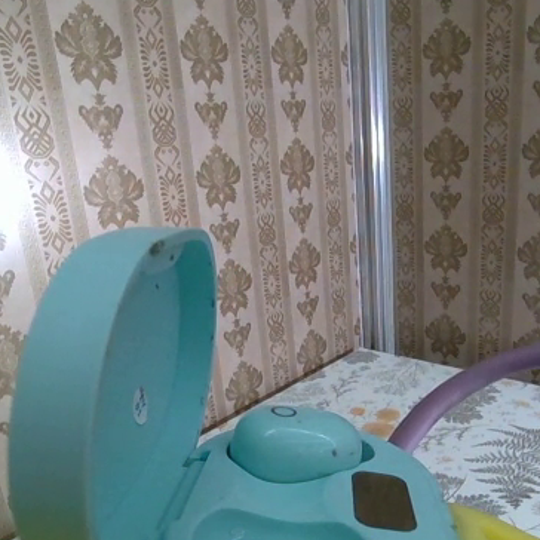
From the camera's view, which side of the earbud near (x=285, y=444) should you push, left or right, to slide it toward the lid? Return JSON.
Answer: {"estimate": "right"}
If the robot pushed the earbud near (x=285, y=444) sideways toward the lid, would it push to the left or right, as seen by the camera? Return JSON.
Answer: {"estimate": "left"}
